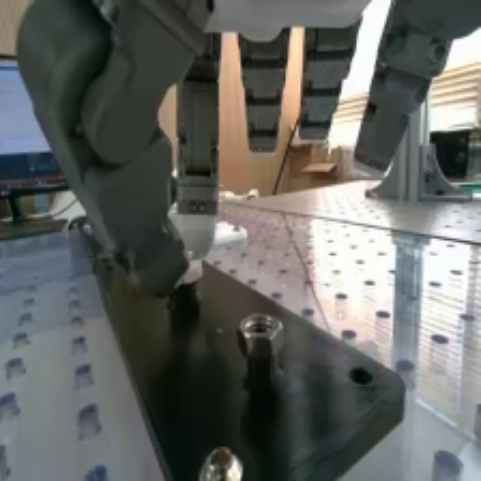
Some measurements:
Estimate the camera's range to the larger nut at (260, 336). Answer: About 8 centimeters.
